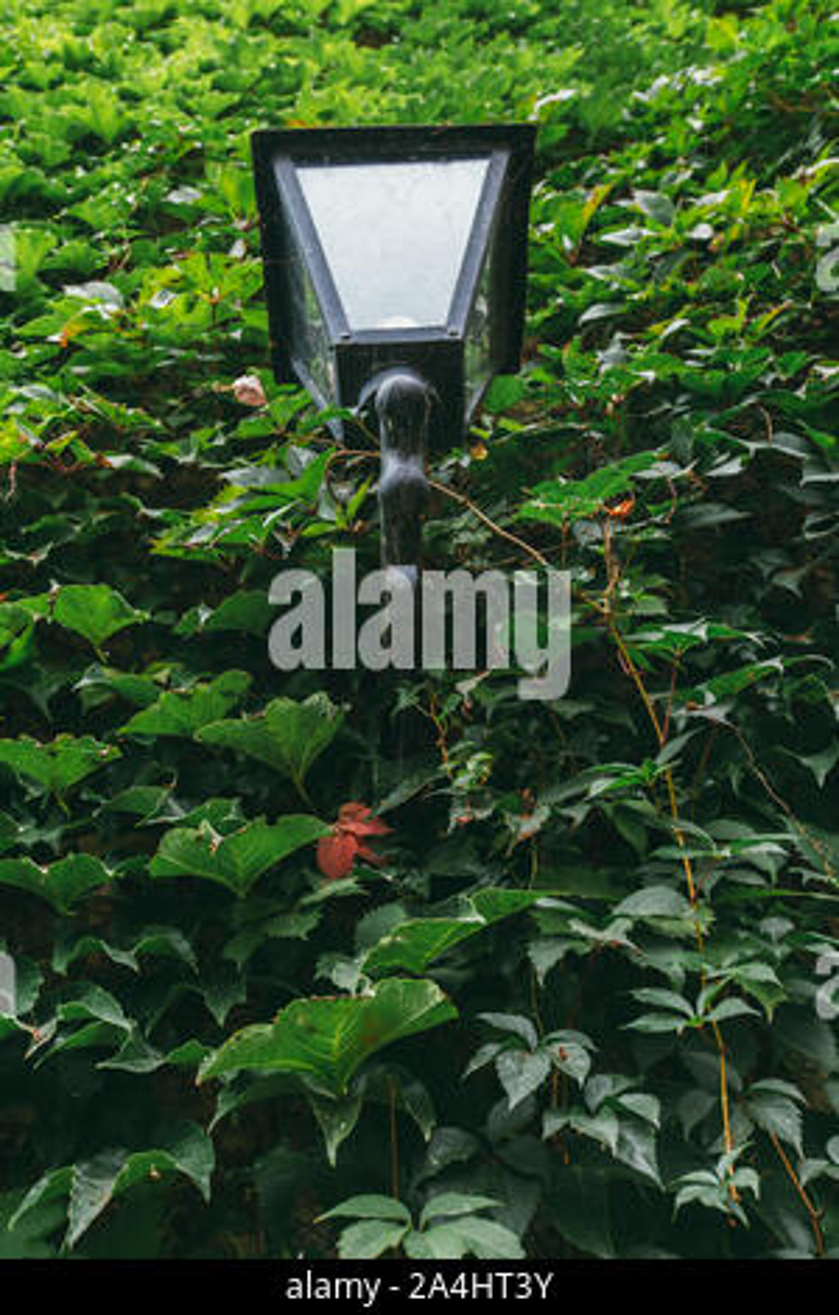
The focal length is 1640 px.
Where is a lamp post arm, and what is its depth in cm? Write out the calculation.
Position in the image: (401, 463)
Edges: (401, 367), (412, 580)
Apparent span = √((412 - 401)² + (580 - 367)²) = 213 px
Actual span ≈ 18.1 cm
Distance from the camera = focal length × actual span / apparent span = 1640 × 18.1 / 213 = 139.4 cm
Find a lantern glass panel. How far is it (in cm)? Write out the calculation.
Position in the image: (395, 236)
Edges: (384, 328), (401, 163)
Apparent span = √((401 - 384)² + (328 - 163)²) = 166 px
Actual span ≈ 15.1 cm
Distance from the camera = focal length × actual span / apparent span = 1640 × 15.1 / 166 = 149.2 cm
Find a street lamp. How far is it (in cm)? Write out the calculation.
Position in the image: (398, 281)
Edges: (387, 130), (415, 572)
Apparent span = √((415 - 387)² + (572 - 130)²) = 443 px
Actual span ≈ 40.5 cm
Distance from the camera = focal length × actual span / apparent span = 1640 × 40.5 / 443 = 149.9 cm
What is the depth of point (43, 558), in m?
1.72
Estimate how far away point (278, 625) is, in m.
1.64
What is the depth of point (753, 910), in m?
1.43
